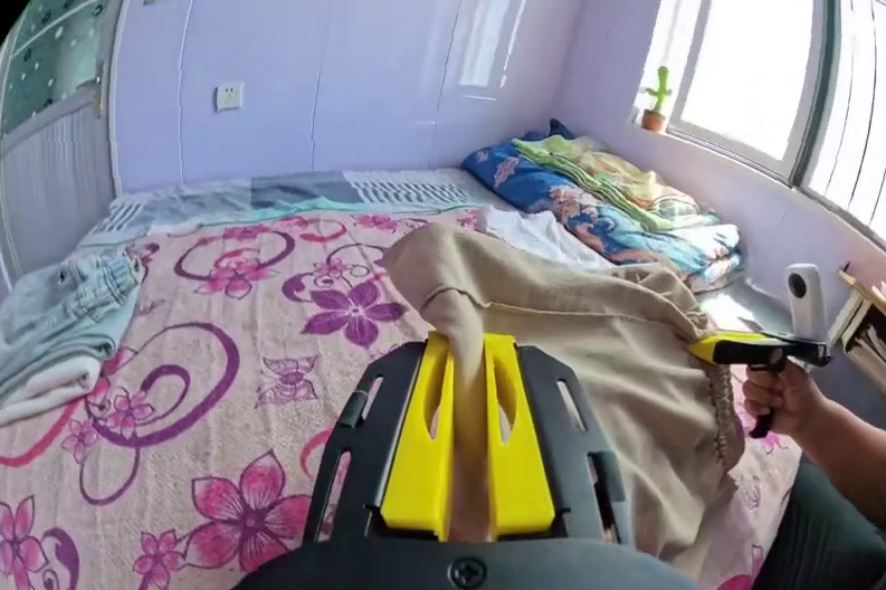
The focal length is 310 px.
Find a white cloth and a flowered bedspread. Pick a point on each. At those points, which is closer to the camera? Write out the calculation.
White cloth: pixel (534, 232), depth ≈ 123.5 cm
Flowered bedspread: pixel (225, 472), depth ≈ 33.5 cm
Comparison: 33.5 < 123.5
Answer: flowered bedspread
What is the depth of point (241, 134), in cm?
133.5
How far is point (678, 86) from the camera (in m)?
1.58
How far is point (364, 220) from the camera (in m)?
1.13
